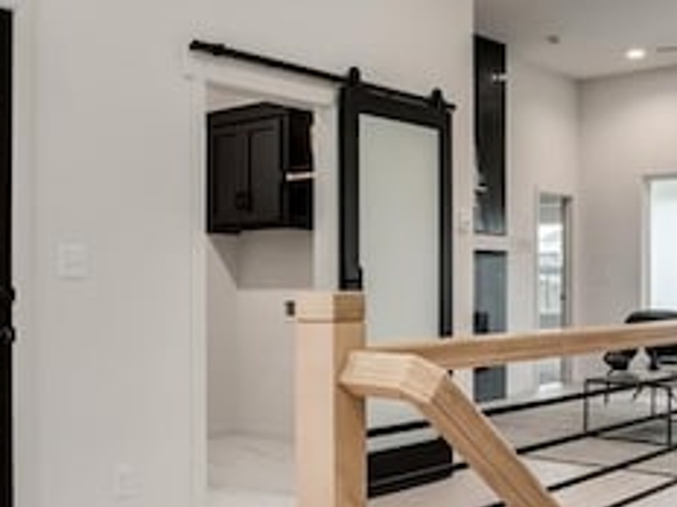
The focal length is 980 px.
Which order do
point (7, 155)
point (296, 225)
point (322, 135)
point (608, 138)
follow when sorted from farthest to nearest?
point (608, 138), point (296, 225), point (322, 135), point (7, 155)

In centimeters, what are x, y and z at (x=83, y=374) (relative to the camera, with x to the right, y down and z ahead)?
(-94, 44, 348)

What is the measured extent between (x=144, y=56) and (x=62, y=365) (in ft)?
4.04

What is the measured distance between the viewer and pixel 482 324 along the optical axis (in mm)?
7992

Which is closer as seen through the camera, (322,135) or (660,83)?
(322,135)

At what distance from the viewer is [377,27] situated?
4.90m

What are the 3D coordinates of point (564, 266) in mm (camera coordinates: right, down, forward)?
(2272, 144, 10146)

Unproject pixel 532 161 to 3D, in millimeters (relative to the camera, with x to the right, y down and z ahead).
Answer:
(1850, -880, 9665)

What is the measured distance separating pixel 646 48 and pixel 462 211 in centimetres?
447

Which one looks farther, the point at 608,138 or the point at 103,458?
the point at 608,138

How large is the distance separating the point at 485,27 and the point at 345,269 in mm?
4550

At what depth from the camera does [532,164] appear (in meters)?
9.66

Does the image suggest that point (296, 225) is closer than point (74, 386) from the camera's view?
No

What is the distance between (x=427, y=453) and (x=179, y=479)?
1.58m

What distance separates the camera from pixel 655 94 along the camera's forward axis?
9.94 metres

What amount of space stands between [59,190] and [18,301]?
431 mm

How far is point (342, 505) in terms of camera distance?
141 centimetres

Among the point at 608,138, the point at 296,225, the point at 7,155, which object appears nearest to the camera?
the point at 7,155

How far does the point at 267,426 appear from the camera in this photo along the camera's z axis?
22.7 ft

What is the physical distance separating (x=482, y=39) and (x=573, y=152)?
2282 millimetres

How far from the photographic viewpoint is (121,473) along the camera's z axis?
359cm

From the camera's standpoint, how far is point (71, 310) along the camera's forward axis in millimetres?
3454

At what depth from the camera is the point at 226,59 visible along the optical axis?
4045 millimetres
